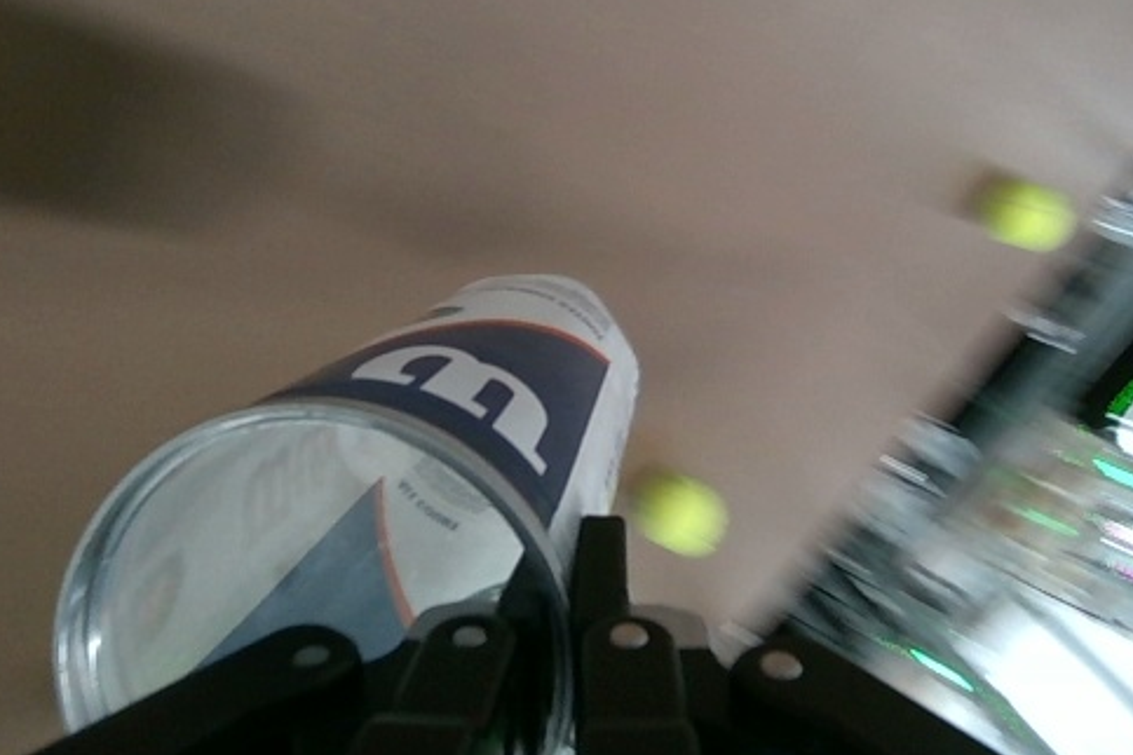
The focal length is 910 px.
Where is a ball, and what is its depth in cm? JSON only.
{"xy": [676, 509], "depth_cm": 78.0}
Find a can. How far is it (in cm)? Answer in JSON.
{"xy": [383, 491], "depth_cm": 22.1}
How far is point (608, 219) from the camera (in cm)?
55.3
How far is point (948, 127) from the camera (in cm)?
75.4
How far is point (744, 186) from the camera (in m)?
0.62
